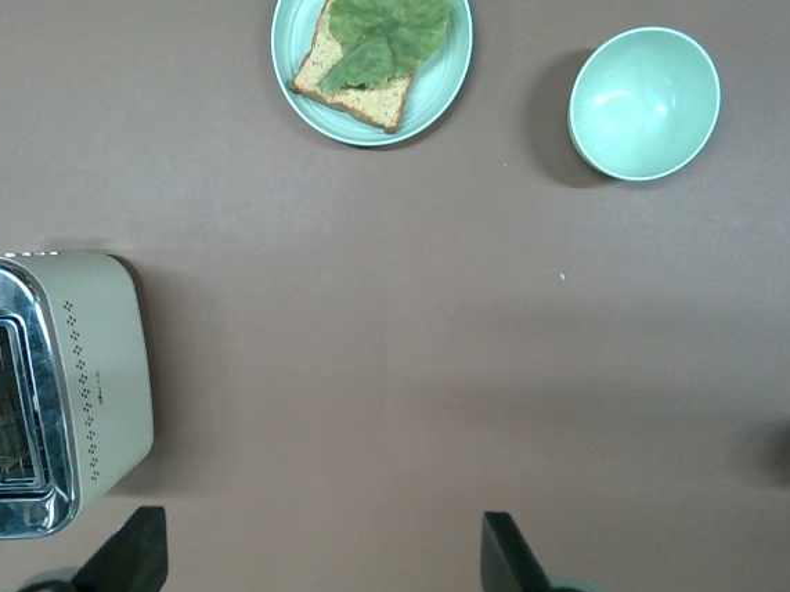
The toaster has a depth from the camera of 17.2 inches.
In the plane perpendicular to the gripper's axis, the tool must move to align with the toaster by 9.8 inches to the left and 1.7 inches up.
